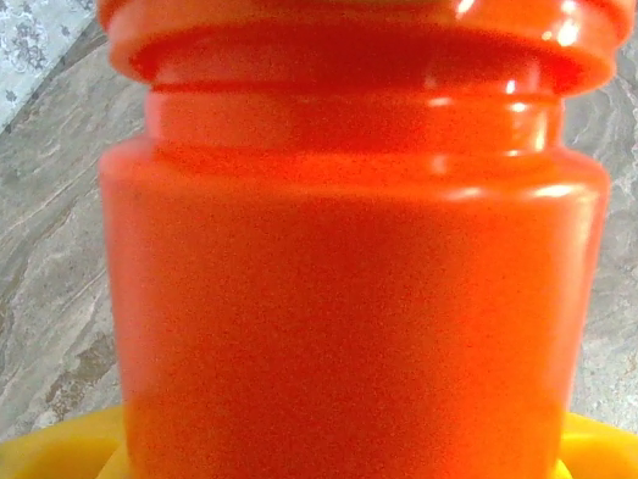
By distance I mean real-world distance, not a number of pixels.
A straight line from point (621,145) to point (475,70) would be 42.3 centimeters long.
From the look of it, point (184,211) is 4.3 centimeters from the camera.
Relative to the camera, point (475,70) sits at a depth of 4.2 centimeters.
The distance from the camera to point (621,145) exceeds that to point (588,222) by 34.2 centimeters.
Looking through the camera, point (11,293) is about 37.2 centimeters away.
